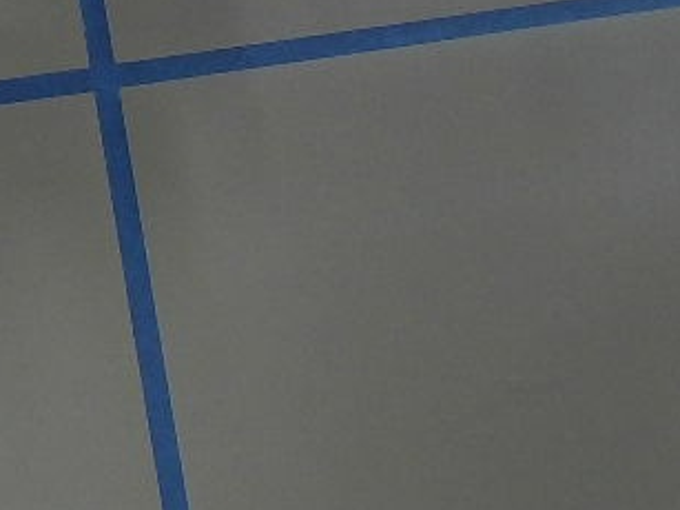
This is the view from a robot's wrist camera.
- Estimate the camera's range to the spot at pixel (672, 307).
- Approximately 43.2 centimetres.
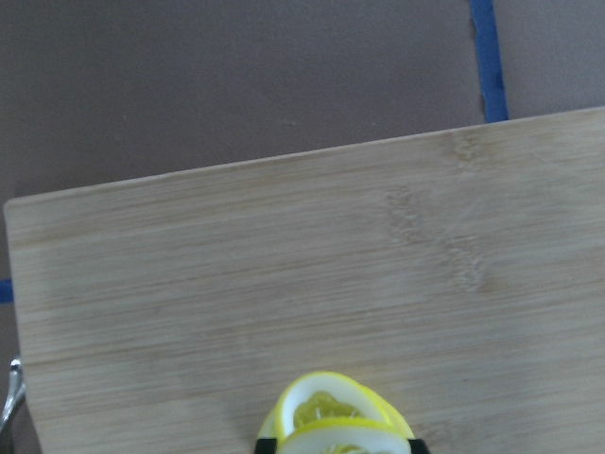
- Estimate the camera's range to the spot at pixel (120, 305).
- Approximately 18.0 centimetres.
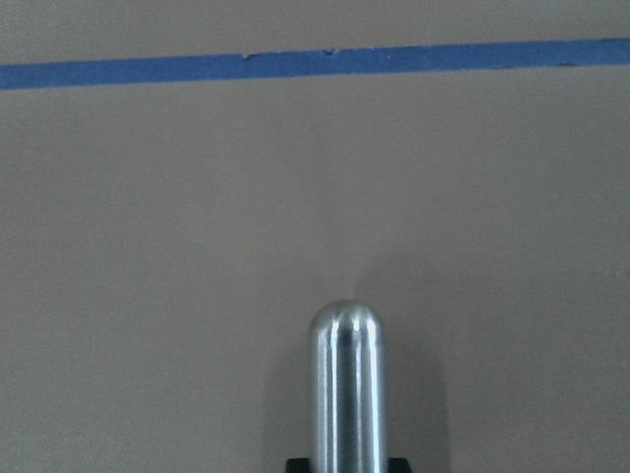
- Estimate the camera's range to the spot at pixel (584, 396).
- Approximately 16.6 centimetres.
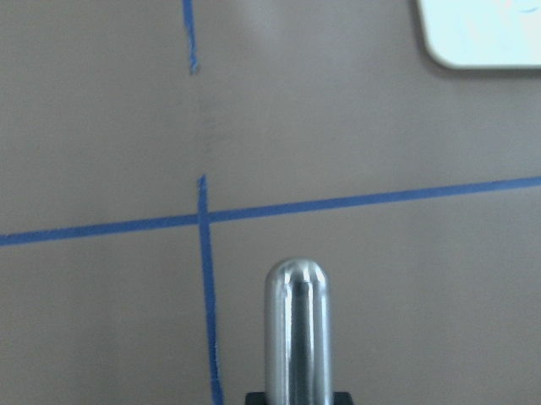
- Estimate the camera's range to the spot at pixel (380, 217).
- Approximately 35.7 centimetres.
